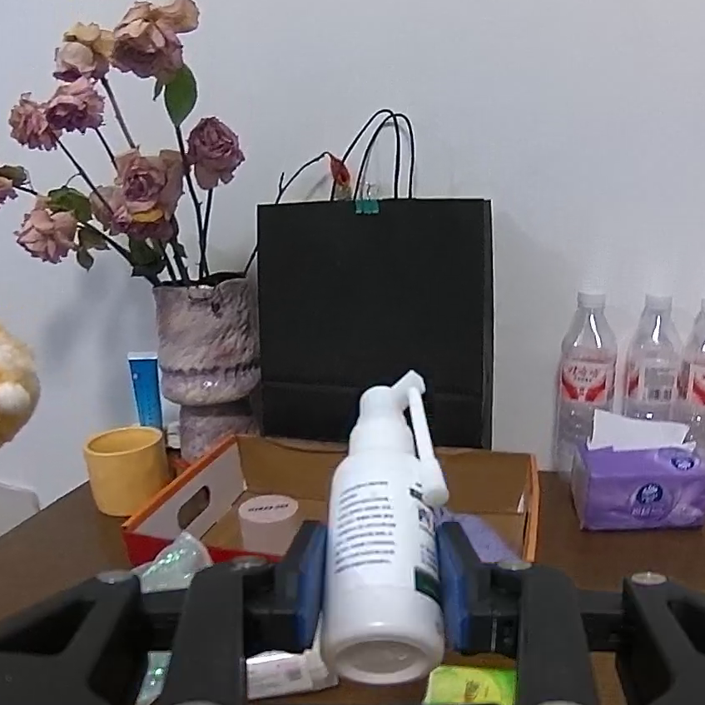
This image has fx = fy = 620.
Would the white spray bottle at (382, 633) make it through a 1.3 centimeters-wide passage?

No.

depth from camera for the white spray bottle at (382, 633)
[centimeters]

Around 11.0 centimeters.

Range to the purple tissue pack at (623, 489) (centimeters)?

Around 57.0 centimeters.

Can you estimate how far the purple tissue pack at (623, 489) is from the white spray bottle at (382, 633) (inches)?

Around 20.5 inches.

